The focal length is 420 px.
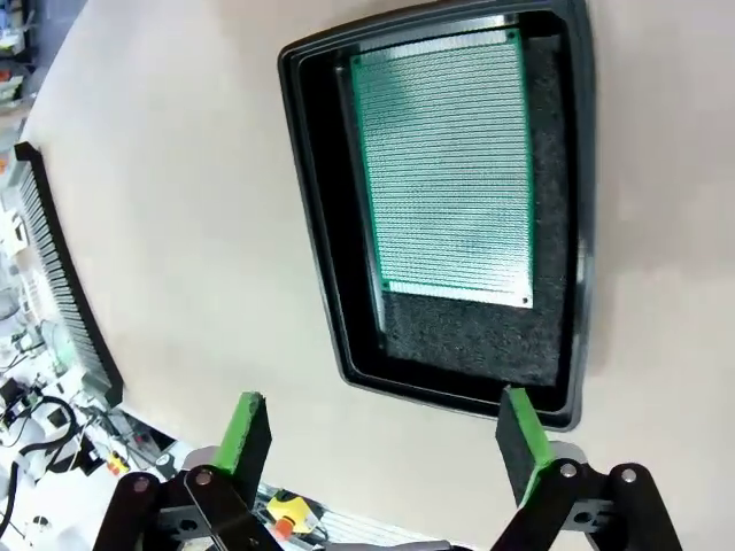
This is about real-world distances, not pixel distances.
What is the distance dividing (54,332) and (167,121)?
6.532ft

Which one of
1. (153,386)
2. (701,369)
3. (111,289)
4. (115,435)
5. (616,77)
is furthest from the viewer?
(115,435)

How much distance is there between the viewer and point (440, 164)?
0.178 metres

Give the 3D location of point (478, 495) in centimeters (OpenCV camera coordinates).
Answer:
(8.2, 15.9, 27.6)

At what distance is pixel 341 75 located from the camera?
185 millimetres

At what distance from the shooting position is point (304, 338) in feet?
0.995

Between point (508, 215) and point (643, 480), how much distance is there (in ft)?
0.396

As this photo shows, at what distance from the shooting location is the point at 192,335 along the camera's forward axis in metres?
0.402

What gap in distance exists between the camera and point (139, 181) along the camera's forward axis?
348mm

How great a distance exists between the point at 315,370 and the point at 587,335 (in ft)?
0.687

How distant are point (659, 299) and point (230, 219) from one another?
0.280 m

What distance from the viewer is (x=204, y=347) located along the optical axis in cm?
39.7

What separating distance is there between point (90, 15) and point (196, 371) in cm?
42.3

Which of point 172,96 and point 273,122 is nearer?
point 273,122

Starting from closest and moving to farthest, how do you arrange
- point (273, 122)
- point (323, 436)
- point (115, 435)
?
point (273, 122) → point (323, 436) → point (115, 435)

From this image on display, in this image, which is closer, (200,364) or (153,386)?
(200,364)

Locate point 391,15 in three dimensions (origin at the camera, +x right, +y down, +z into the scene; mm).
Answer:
(8, -105, 138)

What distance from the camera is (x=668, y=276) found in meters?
0.153

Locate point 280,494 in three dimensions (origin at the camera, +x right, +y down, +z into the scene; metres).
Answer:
(-0.181, 0.430, 0.757)

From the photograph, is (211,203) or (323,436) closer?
(211,203)

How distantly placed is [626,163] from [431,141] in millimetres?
87

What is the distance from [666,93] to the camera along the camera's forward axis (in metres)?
0.123

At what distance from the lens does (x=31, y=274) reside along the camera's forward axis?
1418 millimetres
